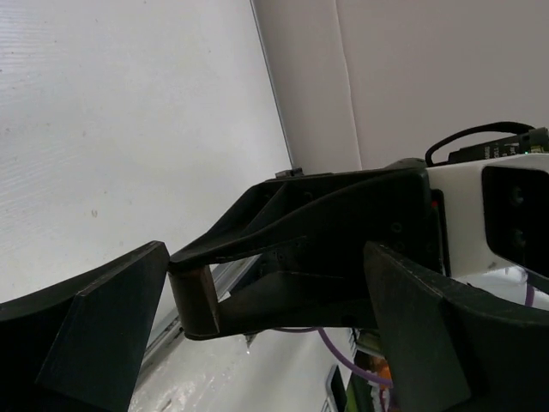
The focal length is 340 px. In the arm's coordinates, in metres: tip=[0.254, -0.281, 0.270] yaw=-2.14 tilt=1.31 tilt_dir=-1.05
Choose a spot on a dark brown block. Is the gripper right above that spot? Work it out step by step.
Dark brown block: pixel (195, 300)
Going straight down, the gripper lands at: (258, 247)
Offset right in the picture ≈ -0.013 m
Offset up in the picture ≈ -0.024 m
Picture right, in the arm's axes = (cos(yaw), sin(yaw)) = (cos(-2.14), sin(-2.14)) = (-0.539, -0.842)
Picture up, in the arm's axes = (-sin(yaw), cos(yaw)) = (0.842, -0.539)
Move = offset right · picture right + offset up · picture up = -0.013 · (-0.539, -0.842) + (-0.024) · (0.842, -0.539) = (-0.013, 0.024) m
New position = tip + move = (0.254, -0.281) + (-0.013, 0.024) = (0.241, -0.257) m
Distance to move = √((-0.013)² + 0.024²) = 0.027 m
Lined up (within 0.02 m)? 0.027 ≥ 0.02, so no
